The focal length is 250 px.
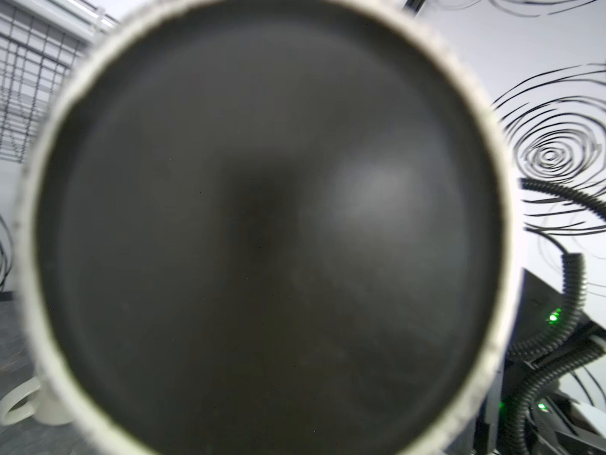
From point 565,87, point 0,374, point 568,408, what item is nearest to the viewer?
point 568,408

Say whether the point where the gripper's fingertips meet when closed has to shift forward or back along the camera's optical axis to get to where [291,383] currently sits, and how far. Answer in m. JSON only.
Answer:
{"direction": "back", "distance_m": 0.017}

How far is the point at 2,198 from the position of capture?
0.343m

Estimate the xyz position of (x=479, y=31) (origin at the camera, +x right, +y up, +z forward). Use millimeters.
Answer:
(403, 421, 624)

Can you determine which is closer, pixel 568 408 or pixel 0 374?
pixel 568 408

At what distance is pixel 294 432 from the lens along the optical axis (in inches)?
2.43

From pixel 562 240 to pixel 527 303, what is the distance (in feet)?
1.567

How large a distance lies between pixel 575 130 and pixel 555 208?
141mm

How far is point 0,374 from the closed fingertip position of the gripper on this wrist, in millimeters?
465

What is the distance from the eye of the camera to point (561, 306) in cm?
17.7

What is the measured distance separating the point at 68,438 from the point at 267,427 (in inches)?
16.81

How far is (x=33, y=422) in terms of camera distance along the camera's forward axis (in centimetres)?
29.0

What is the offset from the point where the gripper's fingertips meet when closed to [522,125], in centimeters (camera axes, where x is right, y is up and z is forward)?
(46.5, 25.2, 48.1)

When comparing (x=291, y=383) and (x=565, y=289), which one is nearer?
(x=291, y=383)

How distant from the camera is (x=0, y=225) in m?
0.356

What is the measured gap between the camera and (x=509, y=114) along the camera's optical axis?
1.919 feet

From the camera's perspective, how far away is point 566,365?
18.0cm

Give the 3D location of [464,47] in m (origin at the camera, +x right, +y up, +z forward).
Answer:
(0.379, 0.396, 0.638)

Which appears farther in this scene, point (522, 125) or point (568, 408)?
point (522, 125)

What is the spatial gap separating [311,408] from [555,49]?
0.784 metres

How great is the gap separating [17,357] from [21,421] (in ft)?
0.287

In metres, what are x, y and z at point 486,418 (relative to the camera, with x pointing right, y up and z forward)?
(0.104, -0.102, 0.151)

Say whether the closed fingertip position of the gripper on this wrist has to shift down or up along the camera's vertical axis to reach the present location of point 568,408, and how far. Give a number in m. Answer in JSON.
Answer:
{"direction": "down", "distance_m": 0.089}

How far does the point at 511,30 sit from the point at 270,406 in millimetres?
826

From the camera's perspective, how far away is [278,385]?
0.076 metres

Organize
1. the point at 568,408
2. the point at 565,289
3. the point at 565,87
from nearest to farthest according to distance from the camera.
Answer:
the point at 565,289, the point at 568,408, the point at 565,87

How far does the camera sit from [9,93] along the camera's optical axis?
29.9cm
